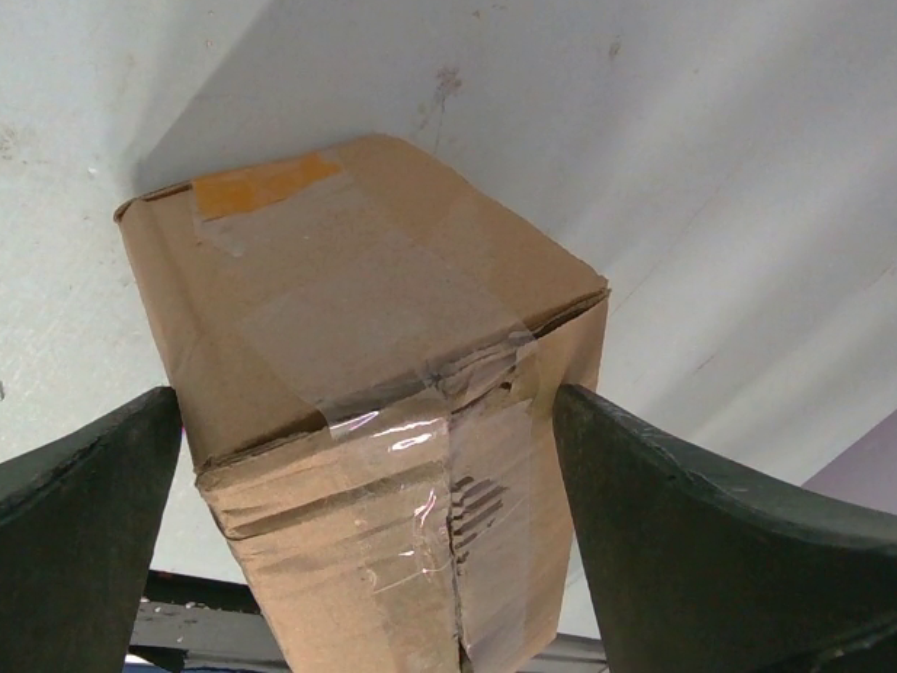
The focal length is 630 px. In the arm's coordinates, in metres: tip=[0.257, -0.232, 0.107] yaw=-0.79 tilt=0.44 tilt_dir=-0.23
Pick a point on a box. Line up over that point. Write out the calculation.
Box: pixel (377, 320)
Going straight down, the gripper lands at: (365, 400)
Offset right in the image: about 0.005 m
Offset up in the image: about 0.021 m
Image right, in the arm's axes = (cos(yaw), sin(yaw)) = (cos(-0.79), sin(-0.79)) = (0.704, -0.710)
Image up, in the arm's axes = (-sin(yaw), cos(yaw)) = (0.710, 0.704)
Move = offset right * image right + offset up * image up = 0.005 * (0.704, -0.710) + 0.021 * (0.710, 0.704) = (0.018, 0.011) m
Goal = tip + move = (0.257, -0.232) + (0.018, 0.011) = (0.275, -0.221) m
Length of the move = sqrt(0.018^2 + 0.011^2) = 0.021 m
Lined up before moving (within 0.02 m)? 0.021 >= 0.02, so no
